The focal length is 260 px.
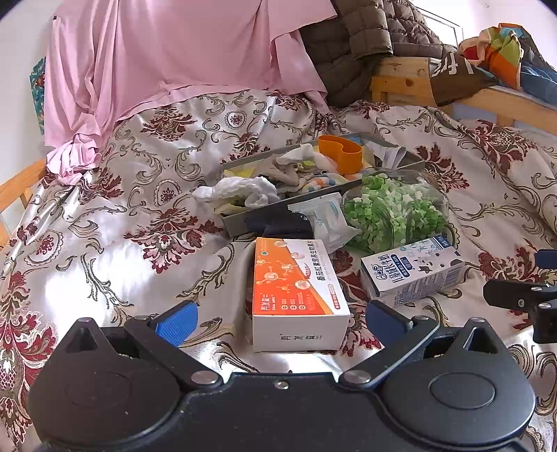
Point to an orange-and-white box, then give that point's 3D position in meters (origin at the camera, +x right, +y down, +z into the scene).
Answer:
[296, 289], at (0.012, 0.040, 0.212)

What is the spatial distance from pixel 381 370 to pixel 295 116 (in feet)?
2.337

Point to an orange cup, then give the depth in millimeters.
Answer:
(339, 153), 389 millimeters

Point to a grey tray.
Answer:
(240, 223)

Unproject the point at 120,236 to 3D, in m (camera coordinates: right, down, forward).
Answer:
(-0.247, -0.005, 0.347)

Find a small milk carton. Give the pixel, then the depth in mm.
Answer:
[413, 269], 236 mm

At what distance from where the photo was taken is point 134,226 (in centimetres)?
39.1

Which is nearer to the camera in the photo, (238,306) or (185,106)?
(238,306)

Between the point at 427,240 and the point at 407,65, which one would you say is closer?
the point at 427,240

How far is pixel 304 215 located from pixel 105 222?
0.315m

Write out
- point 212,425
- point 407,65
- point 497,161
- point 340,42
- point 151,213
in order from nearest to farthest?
point 212,425 < point 497,161 < point 151,213 < point 407,65 < point 340,42

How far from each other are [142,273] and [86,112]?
2.978ft

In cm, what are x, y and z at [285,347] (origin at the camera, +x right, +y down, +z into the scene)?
(0.3, 8.6, 19.7)

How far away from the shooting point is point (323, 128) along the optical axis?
67.7 cm

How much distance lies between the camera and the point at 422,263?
0.239m

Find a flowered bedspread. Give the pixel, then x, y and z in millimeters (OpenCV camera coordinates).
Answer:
(115,223), at (-278, -29, 372)

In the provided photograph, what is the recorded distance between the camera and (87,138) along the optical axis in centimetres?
65.5

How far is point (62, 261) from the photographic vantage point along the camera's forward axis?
0.216m

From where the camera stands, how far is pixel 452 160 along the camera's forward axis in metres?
0.400

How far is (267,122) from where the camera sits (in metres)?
0.630

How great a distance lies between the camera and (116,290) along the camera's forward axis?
25.0 cm

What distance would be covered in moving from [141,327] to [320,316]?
0.435 ft
